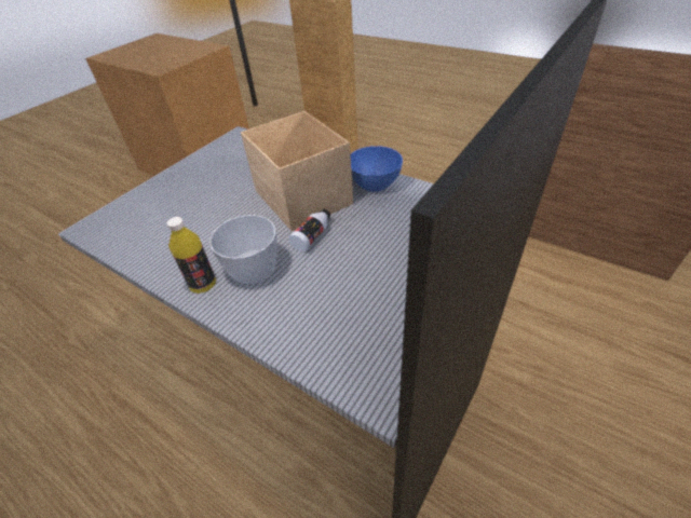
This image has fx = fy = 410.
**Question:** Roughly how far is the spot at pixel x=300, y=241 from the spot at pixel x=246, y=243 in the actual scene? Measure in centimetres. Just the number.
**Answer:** 14.2

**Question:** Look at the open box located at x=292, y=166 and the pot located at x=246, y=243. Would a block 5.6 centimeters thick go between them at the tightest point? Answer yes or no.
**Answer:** yes

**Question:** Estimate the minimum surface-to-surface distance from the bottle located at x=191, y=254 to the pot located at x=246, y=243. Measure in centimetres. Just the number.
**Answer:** 1.6

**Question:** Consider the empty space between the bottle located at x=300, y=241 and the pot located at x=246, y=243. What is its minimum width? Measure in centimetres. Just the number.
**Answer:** 4.3

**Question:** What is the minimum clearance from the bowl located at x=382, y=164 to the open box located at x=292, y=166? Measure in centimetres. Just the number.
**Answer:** 2.8

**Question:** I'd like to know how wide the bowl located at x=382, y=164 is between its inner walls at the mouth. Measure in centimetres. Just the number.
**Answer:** 15.7

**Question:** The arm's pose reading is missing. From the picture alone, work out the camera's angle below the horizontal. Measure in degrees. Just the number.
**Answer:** 44

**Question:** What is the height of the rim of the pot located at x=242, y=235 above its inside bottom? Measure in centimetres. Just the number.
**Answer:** 9.9

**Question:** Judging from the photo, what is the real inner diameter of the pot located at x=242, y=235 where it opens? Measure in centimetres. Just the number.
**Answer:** 14.6

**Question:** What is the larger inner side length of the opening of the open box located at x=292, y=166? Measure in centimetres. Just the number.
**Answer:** 23.3

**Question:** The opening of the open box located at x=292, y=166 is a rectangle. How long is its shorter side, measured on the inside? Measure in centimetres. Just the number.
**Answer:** 19.4

